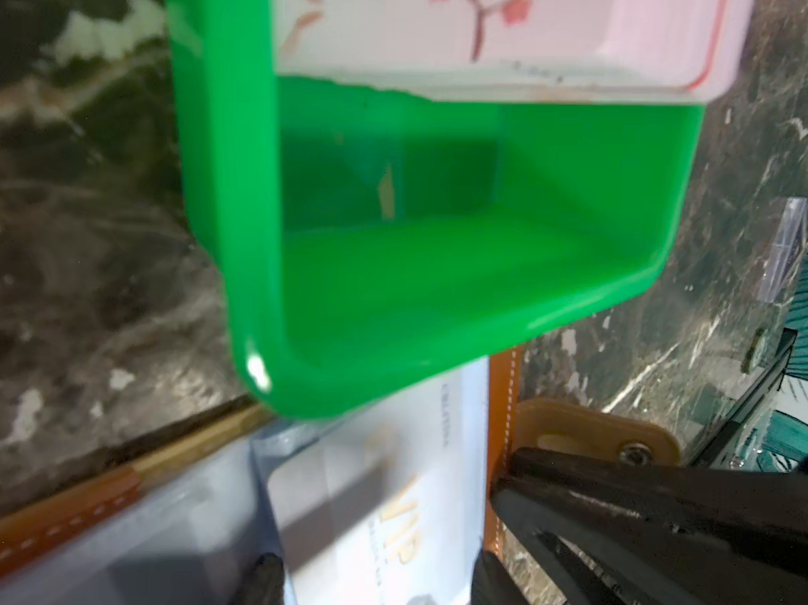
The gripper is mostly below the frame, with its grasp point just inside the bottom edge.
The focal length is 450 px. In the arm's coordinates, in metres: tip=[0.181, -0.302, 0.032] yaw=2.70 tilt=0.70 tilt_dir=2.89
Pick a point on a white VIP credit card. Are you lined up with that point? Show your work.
White VIP credit card: pixel (370, 522)
Where the gripper would land if lowered vertically: (339, 548)
Offset right in the picture ≈ 0.009 m
Offset up in the picture ≈ 0.002 m
Picture right, in the arm's axes = (cos(yaw), sin(yaw)) = (cos(2.70), sin(2.70)) = (-0.904, 0.427)
Picture up, in the arm's axes = (-sin(yaw), cos(yaw)) = (-0.427, -0.904)
Move = offset right * picture right + offset up * picture up = 0.009 * (-0.904, 0.427) + 0.002 * (-0.427, -0.904) = (-0.009, 0.002) m
Target = tip + move = (0.181, -0.302) + (-0.009, 0.002) = (0.172, -0.300) m
Length of the move = sqrt((-0.009)^2 + 0.002^2) = 0.009 m
Lined up (within 0.02 m)? 0.009 < 0.02, so yes
